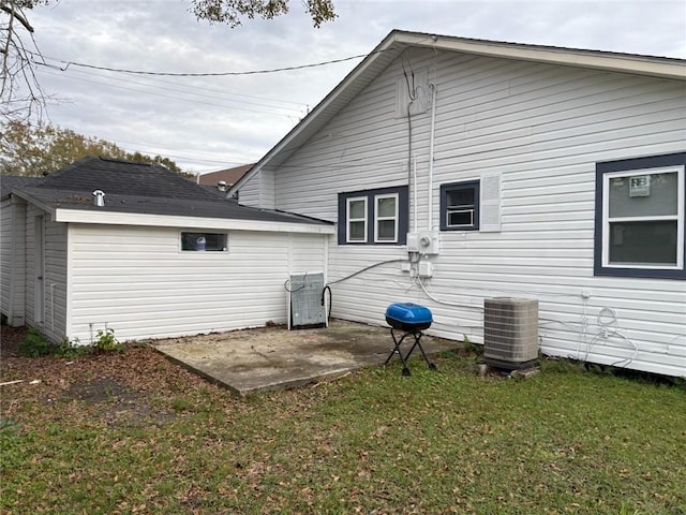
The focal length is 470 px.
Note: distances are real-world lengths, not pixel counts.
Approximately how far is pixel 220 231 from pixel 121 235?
171 centimetres

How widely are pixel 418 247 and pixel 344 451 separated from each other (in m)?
4.93

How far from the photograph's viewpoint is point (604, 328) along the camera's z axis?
595 cm

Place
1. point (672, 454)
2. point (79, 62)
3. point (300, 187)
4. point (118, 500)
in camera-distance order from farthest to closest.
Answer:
1. point (300, 187)
2. point (79, 62)
3. point (672, 454)
4. point (118, 500)

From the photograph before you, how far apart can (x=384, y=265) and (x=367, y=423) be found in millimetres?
4845

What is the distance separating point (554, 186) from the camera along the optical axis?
21.1 ft

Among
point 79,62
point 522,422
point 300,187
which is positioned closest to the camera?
point 522,422

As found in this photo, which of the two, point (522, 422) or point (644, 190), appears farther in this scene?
point (644, 190)

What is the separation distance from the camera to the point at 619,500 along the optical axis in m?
2.96

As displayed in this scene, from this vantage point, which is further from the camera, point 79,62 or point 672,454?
point 79,62

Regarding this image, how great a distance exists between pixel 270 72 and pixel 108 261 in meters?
5.07

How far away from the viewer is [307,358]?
21.0 ft

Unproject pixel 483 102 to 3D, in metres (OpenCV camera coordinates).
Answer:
(2.20, -2.42, 7.29)

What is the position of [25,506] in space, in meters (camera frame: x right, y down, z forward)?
(-1.96, 1.54, 2.88)

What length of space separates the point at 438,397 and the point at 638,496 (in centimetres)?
220

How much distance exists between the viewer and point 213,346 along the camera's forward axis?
23.9 feet

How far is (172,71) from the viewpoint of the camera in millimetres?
9547

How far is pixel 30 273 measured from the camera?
9102mm

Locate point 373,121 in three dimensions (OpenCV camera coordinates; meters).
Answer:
(0.59, -2.64, 9.09)

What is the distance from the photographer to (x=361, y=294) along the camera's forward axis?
9430mm

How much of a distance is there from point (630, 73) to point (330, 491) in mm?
5656

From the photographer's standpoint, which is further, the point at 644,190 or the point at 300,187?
the point at 300,187

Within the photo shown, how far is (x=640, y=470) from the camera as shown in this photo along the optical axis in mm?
3344
